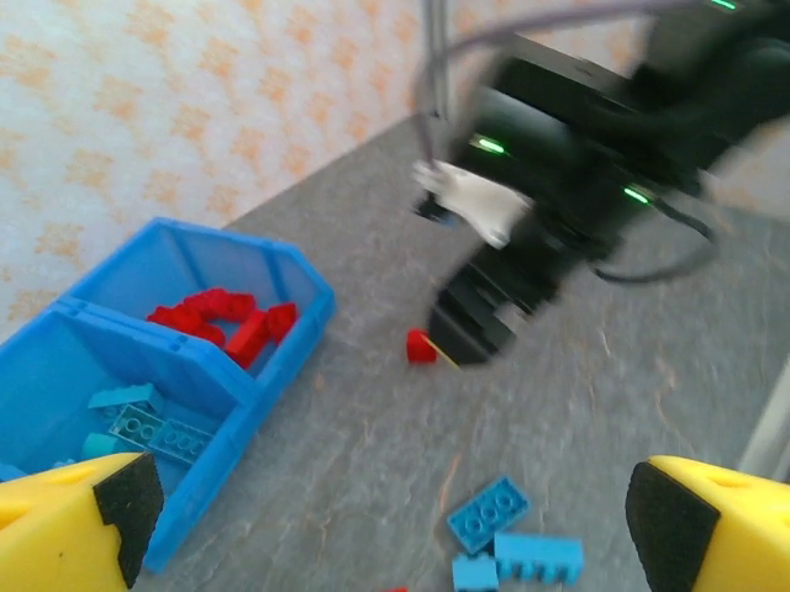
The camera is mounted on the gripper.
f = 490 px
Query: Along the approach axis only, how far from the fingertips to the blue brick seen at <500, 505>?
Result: approx. 8.5 inches
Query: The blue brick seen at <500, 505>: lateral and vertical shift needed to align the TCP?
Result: right: 3.4 inches, down: 10.0 inches
